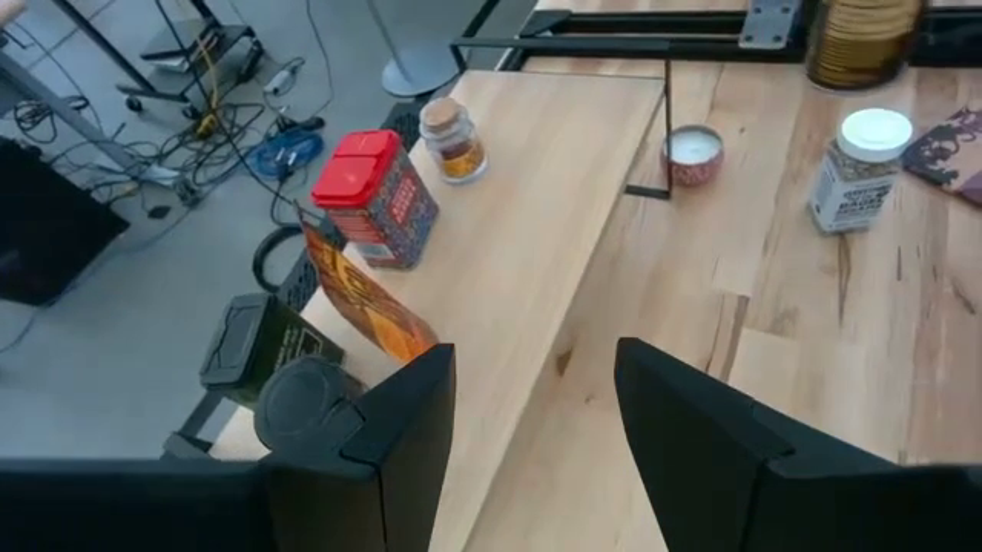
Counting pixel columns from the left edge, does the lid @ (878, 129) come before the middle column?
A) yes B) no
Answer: B
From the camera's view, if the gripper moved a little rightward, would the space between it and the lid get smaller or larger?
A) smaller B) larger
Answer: A
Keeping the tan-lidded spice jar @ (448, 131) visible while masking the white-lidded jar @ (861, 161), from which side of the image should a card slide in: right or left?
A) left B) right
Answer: B
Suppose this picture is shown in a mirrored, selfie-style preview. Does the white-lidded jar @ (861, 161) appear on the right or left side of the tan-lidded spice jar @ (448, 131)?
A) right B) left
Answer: B
